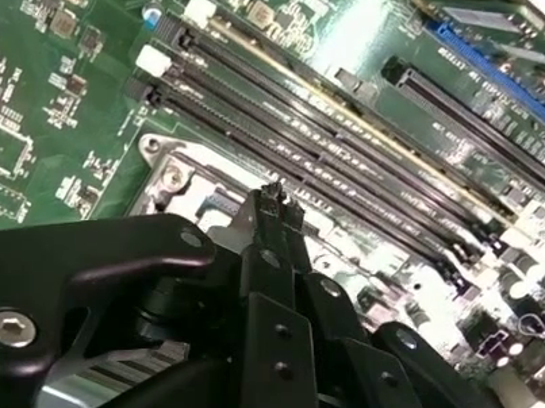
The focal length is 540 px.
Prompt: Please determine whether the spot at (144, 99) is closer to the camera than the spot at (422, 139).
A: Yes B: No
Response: A

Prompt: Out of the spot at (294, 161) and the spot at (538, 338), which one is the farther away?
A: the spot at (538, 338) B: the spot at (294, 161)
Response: A

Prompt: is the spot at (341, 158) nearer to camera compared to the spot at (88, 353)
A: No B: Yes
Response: A

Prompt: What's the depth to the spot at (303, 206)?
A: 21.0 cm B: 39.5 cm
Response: A

